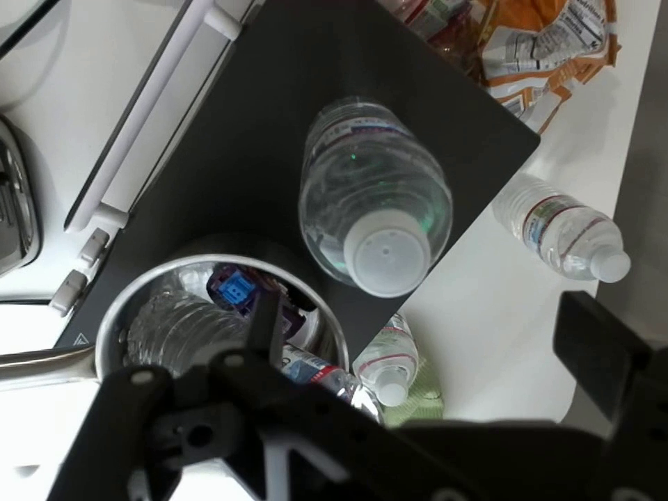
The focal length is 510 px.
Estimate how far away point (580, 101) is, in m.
0.530
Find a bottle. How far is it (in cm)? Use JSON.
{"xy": [375, 188], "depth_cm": 18.2}
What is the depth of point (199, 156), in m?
0.337
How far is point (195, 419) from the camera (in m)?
0.111
